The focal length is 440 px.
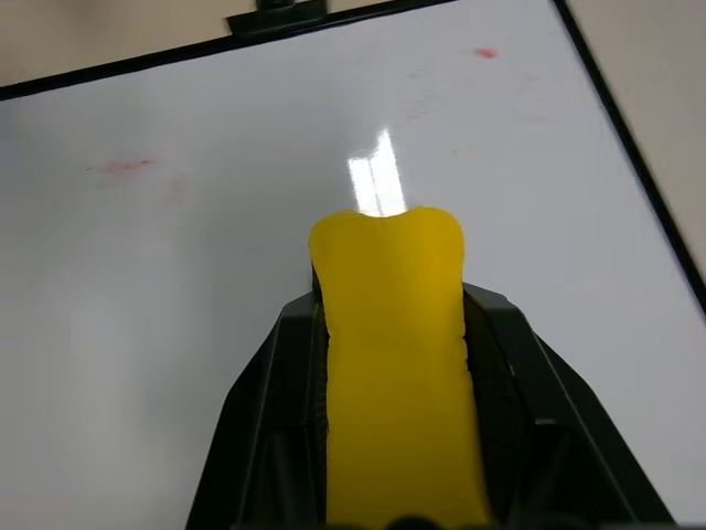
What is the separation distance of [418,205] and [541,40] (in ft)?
0.202

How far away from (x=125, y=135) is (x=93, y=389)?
0.066 metres

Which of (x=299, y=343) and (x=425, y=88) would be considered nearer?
(x=299, y=343)

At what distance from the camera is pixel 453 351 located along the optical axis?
0.262 feet

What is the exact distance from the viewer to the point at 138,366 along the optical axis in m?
0.102

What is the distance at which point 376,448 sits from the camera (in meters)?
0.072

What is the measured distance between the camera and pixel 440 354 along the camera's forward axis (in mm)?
79

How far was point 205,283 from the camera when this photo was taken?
10.7 cm

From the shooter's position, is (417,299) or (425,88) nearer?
(417,299)

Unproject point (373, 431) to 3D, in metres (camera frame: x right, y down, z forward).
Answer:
(0.004, 0.028, 0.074)

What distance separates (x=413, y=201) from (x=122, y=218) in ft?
0.249

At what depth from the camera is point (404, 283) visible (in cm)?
8.6

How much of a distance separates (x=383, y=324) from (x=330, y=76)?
0.250 feet

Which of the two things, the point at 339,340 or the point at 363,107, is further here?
the point at 363,107

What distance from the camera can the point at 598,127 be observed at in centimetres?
11.7

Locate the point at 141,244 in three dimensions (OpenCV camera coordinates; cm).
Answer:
(-5.2, -0.5, 11.0)

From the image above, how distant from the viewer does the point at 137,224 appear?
0.112 meters

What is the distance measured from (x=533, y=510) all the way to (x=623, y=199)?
3.30 inches

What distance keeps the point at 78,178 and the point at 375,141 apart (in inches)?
3.14

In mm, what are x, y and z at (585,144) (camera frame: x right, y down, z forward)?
(64, -32, 116)

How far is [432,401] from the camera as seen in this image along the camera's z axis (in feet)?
0.247
